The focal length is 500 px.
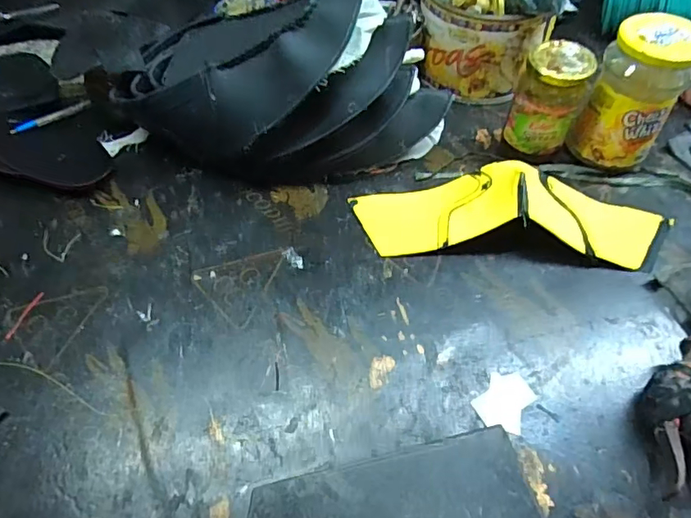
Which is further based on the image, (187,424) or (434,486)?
(187,424)

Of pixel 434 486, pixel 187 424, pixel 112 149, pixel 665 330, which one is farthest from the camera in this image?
pixel 112 149

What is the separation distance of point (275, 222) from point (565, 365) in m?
0.289

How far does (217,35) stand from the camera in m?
0.480

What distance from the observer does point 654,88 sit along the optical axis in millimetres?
463

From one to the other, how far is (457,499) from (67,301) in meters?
0.367

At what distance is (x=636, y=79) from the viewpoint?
465mm

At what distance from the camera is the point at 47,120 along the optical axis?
569mm

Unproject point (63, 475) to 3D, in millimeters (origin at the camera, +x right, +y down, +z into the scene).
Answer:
(-209, 161, 362)

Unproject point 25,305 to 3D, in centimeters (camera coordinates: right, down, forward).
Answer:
(-29.3, 4.2, 44.4)

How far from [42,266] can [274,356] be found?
251 millimetres

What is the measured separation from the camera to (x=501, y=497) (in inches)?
13.21

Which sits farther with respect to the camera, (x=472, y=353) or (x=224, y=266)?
(x=224, y=266)

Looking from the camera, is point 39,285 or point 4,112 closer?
point 39,285

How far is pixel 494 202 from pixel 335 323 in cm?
18.3

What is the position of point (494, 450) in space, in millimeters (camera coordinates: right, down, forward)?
(102, 132, 353)

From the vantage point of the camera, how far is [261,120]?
46.2 centimetres

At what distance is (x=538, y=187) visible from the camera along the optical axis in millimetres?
472

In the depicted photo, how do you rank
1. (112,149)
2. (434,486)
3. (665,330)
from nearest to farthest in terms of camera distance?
(434,486) → (665,330) → (112,149)

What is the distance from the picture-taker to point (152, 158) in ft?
1.811

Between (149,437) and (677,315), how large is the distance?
44.7 centimetres

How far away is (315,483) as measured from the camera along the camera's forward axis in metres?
0.340
